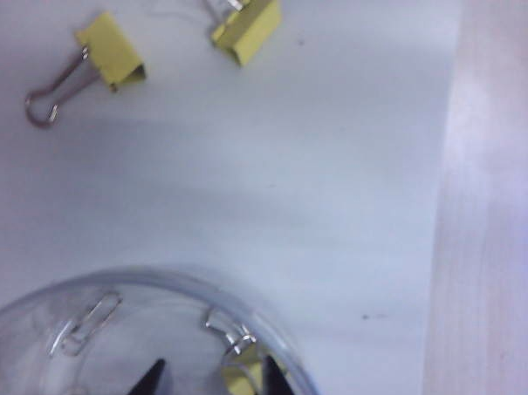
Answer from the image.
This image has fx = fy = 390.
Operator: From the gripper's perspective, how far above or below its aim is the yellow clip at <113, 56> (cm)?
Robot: up by 5.7 centimeters
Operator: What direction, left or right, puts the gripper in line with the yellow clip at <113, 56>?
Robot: left
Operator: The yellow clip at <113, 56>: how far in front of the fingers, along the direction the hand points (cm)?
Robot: about 9.5 centimeters
